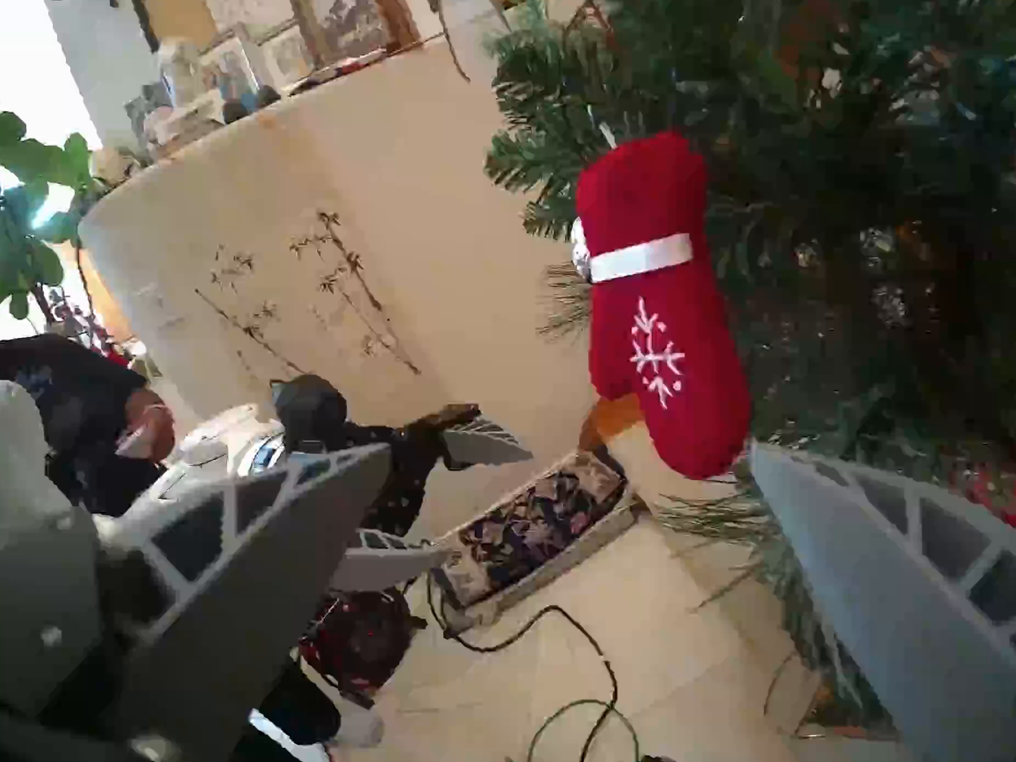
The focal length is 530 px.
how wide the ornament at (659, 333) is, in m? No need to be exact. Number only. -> 0.05
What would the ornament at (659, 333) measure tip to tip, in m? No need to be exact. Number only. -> 0.12
